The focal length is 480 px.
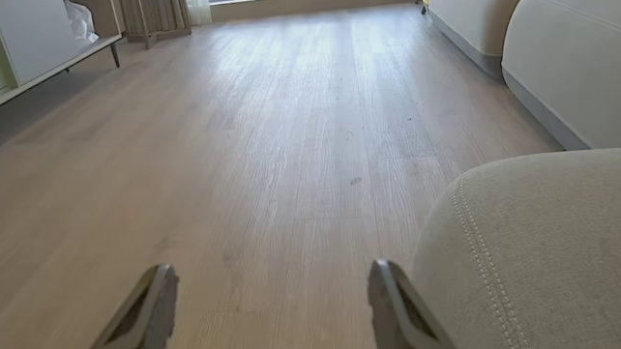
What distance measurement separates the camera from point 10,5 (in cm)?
167.3

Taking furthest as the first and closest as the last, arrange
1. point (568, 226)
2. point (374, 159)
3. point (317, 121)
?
1. point (317, 121)
2. point (374, 159)
3. point (568, 226)

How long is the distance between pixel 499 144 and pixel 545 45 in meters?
0.26

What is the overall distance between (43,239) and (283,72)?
131.4cm

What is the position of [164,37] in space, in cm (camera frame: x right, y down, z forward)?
(-98.6, -91.9, 321.0)

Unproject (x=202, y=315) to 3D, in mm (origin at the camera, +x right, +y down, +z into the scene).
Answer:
(-187, 245, 803)

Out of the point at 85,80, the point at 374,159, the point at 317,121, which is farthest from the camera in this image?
the point at 85,80

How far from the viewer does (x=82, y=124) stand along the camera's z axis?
1.78 metres

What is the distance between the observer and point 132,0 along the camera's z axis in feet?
10.06

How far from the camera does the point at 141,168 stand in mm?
1367

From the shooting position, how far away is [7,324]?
820 mm

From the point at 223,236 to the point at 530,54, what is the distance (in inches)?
36.94

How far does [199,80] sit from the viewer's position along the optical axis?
7.052 feet

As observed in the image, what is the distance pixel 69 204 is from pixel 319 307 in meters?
0.78

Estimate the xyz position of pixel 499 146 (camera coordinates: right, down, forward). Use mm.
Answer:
(481, -68, 1289)

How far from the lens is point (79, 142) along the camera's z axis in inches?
63.37

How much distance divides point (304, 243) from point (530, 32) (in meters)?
0.86

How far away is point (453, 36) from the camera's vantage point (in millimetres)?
2112

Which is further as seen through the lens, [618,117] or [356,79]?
[356,79]

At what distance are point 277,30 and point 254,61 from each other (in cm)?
69.2

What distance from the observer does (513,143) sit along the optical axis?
4.270 feet

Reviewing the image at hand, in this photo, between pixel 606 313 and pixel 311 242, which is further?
pixel 311 242

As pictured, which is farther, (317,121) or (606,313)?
(317,121)
